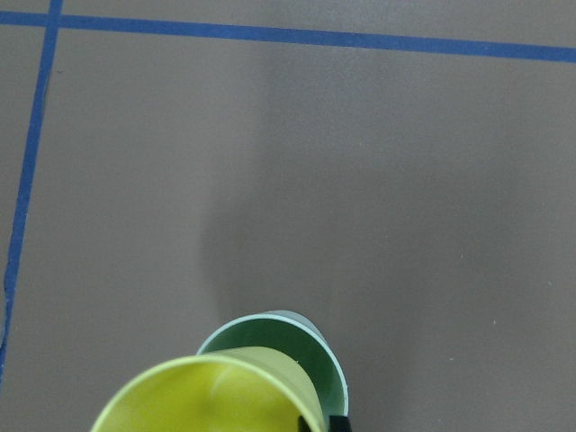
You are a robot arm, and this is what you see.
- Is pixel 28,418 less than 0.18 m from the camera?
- no
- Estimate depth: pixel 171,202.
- about 0.291 m
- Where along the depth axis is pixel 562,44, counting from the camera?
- about 0.279 m
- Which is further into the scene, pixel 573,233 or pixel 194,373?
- pixel 573,233
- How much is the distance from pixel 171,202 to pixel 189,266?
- about 0.047 m
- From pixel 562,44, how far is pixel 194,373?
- about 0.307 m
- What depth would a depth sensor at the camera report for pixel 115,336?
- about 0.287 m
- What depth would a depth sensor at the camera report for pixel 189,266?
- about 0.287 m
